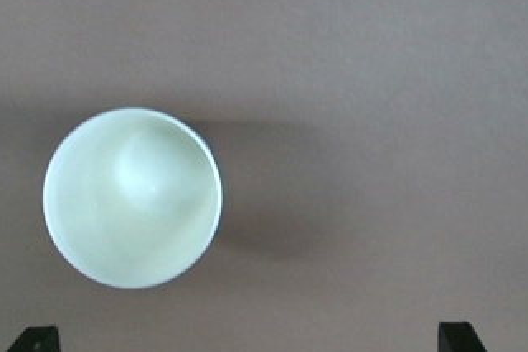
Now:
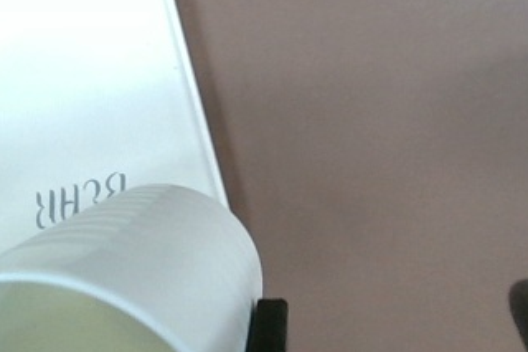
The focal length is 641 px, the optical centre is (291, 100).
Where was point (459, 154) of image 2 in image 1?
out of view
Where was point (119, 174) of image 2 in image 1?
out of view
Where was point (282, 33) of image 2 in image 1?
out of view
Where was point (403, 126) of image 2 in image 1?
out of view
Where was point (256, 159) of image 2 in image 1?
out of view
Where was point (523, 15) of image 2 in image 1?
out of view
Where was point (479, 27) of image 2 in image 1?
out of view
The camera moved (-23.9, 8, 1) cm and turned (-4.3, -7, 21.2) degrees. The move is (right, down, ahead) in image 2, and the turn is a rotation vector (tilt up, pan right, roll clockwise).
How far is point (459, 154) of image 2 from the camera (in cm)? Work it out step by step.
In image 1: out of view, so can't triangulate
Depth ≈ 37.0 cm
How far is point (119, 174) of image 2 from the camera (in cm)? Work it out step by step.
In image 1: out of view, so can't triangulate
Depth ≈ 39.1 cm
